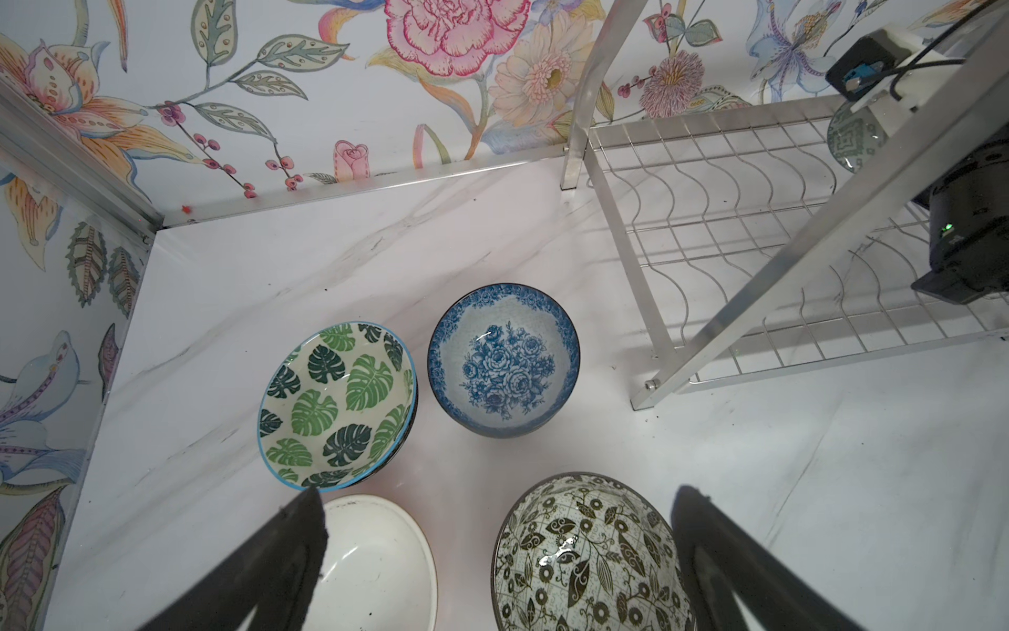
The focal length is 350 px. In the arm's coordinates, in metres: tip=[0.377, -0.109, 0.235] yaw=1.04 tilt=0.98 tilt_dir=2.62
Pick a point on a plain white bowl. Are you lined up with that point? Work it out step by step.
Plain white bowl: pixel (376, 588)
Where the gripper would land, going straight down: (504, 515)
Gap right in the picture ~ -0.098 m
Gap up in the picture ~ -0.044 m
Picture right, in the arm's axes = (cos(yaw), sin(yaw)) = (cos(1.04), sin(1.04)) = (0.506, 0.862)
Picture up, in the arm's axes = (-sin(yaw), cos(yaw)) = (-0.862, 0.506)
Move = gap right * picture right + gap up * picture up = -0.098 * (0.506, 0.862) + (-0.044) * (-0.862, 0.506) = (-0.012, -0.107) m
New position = tip + move = (0.377, -0.109) + (-0.012, -0.107) = (0.365, -0.216) m
Length of the move = sqrt((-0.012)**2 + (-0.107)**2) = 0.108 m
Lined up (within 0.02 m)? 0.108 >= 0.02, so no
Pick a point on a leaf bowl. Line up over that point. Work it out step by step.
Leaf bowl: pixel (338, 408)
Where the gripper would land, going straight down: (504, 515)
Gap right in the picture ~ -0.142 m
Gap up in the picture ~ 0.076 m
Picture right, in the arm's axes = (cos(yaw), sin(yaw)) = (cos(1.04), sin(1.04)) = (0.506, 0.862)
Picture up, in the arm's axes = (-sin(yaw), cos(yaw)) = (-0.862, 0.506)
Move = gap right * picture right + gap up * picture up = -0.142 * (0.506, 0.862) + 0.076 * (-0.862, 0.506) = (-0.137, -0.084) m
New position = tip + move = (0.377, -0.109) + (-0.137, -0.084) = (0.240, -0.193) m
Length of the move = sqrt((-0.137)**2 + (-0.084)**2) = 0.161 m
Lined up already (within 0.02 m)? 0.161 >= 0.02, so no
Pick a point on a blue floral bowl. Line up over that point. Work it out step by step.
Blue floral bowl: pixel (502, 351)
Where the gripper would land, going straight down: (504, 515)
Gap right in the picture ~ -0.001 m
Gap up in the picture ~ 0.121 m
Picture right, in the arm's axes = (cos(yaw), sin(yaw)) = (cos(1.04), sin(1.04)) = (0.506, 0.862)
Picture up, in the arm's axes = (-sin(yaw), cos(yaw)) = (-0.862, 0.506)
Move = gap right * picture right + gap up * picture up = -0.001 * (0.506, 0.862) + 0.121 * (-0.862, 0.506) = (-0.105, 0.060) m
New position = tip + move = (0.377, -0.109) + (-0.105, 0.060) = (0.272, -0.049) m
Length of the move = sqrt((-0.105)**2 + 0.060**2) = 0.121 m
Lined up already (within 0.02 m)? 0.121 >= 0.02, so no
